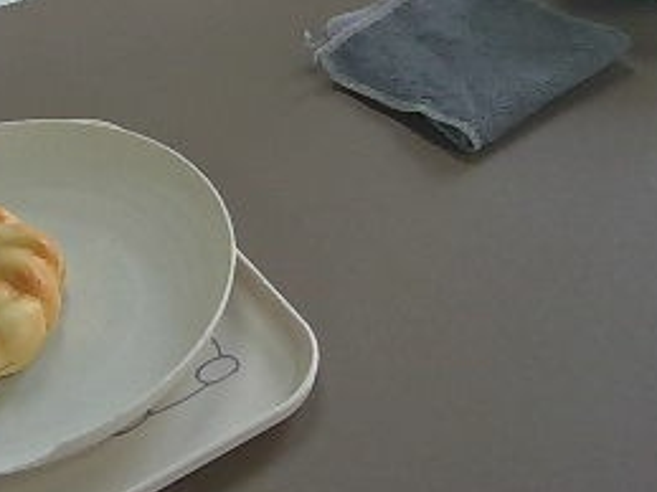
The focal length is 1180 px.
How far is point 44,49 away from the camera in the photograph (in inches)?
26.39

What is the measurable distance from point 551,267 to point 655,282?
4.6 centimetres

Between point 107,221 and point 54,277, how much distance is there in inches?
2.19

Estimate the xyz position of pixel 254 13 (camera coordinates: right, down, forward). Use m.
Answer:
(-0.044, -0.138, 0.695)

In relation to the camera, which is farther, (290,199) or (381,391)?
(290,199)

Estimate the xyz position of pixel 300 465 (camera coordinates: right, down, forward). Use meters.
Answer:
(-0.011, 0.084, 0.461)

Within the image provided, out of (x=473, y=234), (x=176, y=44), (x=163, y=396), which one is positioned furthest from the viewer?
(x=176, y=44)

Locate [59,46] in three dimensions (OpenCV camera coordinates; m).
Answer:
(-0.155, -0.114, 0.672)

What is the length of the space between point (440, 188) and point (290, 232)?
0.079 m

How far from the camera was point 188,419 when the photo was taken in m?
0.475

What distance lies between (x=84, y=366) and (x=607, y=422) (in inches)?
8.36

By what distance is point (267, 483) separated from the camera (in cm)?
45.5

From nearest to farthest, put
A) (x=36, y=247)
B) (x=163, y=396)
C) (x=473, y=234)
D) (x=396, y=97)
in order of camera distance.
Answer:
(x=163, y=396)
(x=36, y=247)
(x=473, y=234)
(x=396, y=97)

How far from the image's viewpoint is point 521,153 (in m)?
0.597

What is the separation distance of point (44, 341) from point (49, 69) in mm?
221

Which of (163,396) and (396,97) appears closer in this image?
(163,396)

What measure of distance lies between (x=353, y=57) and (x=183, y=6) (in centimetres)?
11.9

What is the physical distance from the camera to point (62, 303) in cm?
51.5

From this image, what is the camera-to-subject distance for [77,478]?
45.5cm

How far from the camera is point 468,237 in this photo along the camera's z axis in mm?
552

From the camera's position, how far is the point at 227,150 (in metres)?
0.602

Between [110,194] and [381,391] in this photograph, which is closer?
[381,391]

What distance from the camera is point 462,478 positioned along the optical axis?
45.7cm
